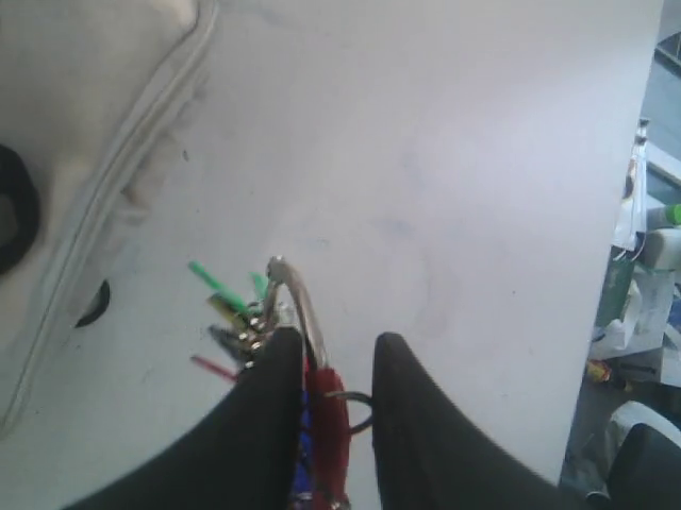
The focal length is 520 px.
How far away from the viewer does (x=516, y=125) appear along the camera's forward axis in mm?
418

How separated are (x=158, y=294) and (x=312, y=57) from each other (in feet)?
0.611

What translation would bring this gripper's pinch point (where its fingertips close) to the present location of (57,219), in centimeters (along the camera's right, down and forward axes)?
(-13.6, -3.8, 13.7)

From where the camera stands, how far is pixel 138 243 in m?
0.305

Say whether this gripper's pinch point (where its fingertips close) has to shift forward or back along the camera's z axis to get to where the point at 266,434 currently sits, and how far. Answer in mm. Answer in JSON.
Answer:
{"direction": "back", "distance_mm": 45}

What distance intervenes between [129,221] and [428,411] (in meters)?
0.258

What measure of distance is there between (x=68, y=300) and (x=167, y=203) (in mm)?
75

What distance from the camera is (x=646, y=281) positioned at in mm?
1155

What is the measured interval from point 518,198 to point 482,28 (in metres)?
0.137

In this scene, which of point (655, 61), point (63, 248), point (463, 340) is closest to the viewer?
point (63, 248)

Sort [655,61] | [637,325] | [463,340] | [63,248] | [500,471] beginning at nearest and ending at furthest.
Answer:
1. [500,471]
2. [63,248]
3. [463,340]
4. [637,325]
5. [655,61]

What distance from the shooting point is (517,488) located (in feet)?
0.202

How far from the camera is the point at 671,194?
130.2cm

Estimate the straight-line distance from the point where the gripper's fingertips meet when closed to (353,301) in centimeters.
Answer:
23.3

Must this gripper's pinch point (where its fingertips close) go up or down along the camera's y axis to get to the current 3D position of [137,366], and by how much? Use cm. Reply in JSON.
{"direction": "down", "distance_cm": 4.4}

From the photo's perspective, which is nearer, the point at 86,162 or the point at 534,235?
the point at 86,162

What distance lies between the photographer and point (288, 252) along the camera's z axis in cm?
33.8

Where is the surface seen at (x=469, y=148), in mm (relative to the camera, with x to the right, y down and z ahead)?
(100, -65, 400)

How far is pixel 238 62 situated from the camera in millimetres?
340

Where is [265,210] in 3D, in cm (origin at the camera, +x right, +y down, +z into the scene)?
(-4.7, -1.4, 33.6)

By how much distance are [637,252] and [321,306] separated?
1026mm

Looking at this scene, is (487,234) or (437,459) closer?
(437,459)

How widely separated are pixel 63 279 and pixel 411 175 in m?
0.231

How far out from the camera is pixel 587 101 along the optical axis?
0.450 metres

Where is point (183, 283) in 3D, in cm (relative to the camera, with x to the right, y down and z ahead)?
(-9.2, 3.0, 31.2)

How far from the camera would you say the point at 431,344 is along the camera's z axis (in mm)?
371
